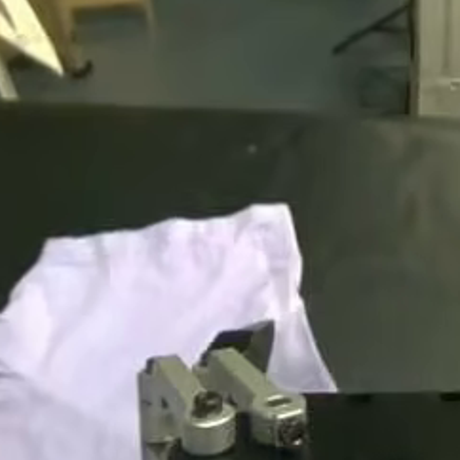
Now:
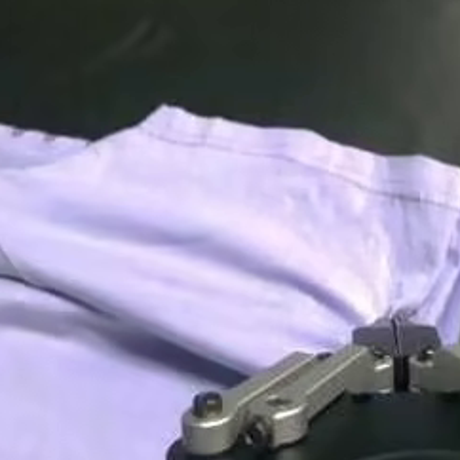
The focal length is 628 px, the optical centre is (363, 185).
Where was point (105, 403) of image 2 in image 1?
out of view
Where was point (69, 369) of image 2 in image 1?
out of view
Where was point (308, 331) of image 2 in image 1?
out of view
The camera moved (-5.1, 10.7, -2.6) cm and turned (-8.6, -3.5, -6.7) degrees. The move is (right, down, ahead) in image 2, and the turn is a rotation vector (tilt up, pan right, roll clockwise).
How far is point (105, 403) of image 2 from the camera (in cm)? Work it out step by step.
Match in image 1: out of view, so can't triangulate
Estimated depth: about 23.6 cm
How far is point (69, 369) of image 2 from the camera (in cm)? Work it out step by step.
Match in image 1: out of view, so can't triangulate
Estimated depth: about 24.0 cm
